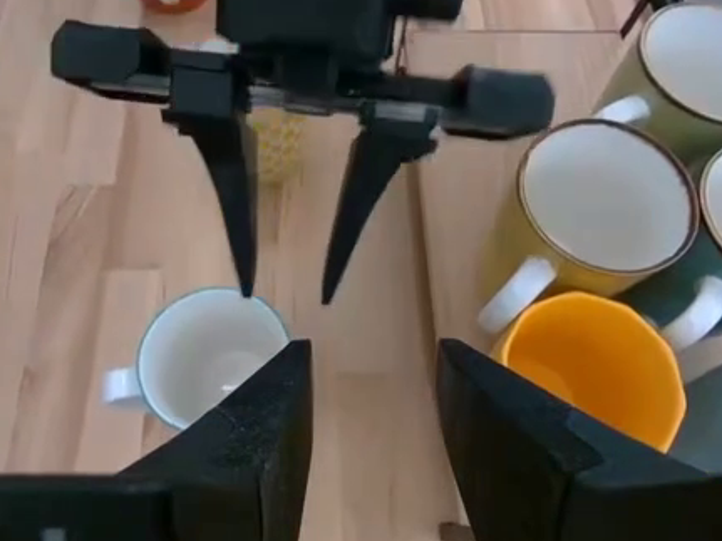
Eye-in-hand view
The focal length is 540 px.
* **depth reading for the orange-yellow mug at <593, 372>:** 13.0 inches.
